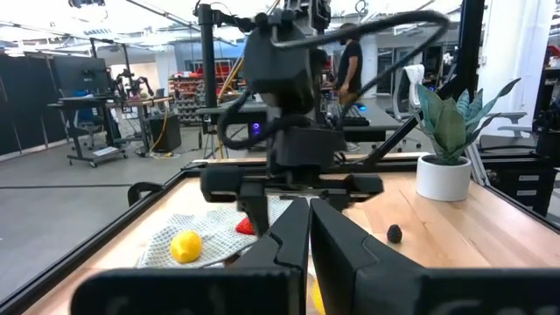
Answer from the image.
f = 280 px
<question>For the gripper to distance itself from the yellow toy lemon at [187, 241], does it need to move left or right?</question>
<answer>right</answer>
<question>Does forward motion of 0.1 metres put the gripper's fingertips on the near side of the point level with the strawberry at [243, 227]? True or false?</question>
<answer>True.</answer>
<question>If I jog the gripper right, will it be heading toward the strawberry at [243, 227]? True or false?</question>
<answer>False.</answer>
